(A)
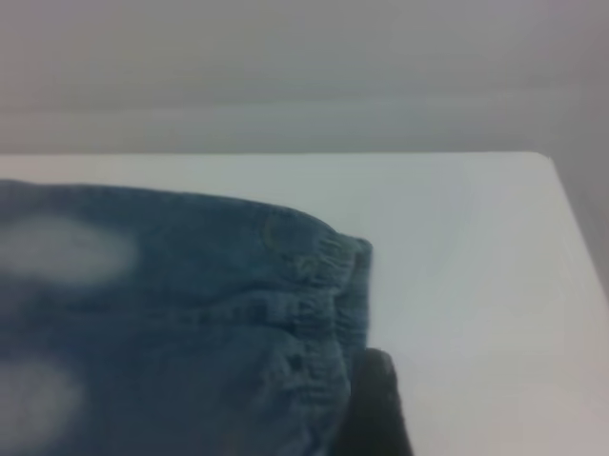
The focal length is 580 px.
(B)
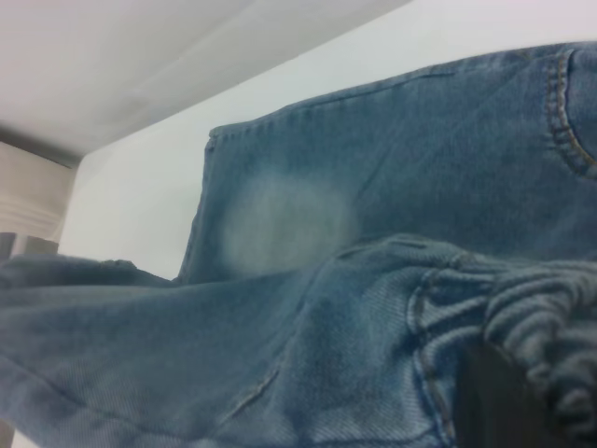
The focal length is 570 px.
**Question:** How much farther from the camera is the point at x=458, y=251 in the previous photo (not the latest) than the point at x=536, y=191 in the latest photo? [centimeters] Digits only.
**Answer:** 32.7

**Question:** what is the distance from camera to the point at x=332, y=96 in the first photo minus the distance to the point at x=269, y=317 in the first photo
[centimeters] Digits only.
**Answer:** 22.0

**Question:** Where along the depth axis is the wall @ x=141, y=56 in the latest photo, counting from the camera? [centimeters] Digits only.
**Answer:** 66.5

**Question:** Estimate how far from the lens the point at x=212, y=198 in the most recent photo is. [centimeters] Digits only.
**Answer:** 54.4

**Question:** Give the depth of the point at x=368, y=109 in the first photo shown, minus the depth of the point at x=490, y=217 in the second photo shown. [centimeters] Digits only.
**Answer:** 47.1

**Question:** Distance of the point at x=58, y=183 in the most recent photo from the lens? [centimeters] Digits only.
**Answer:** 101.9

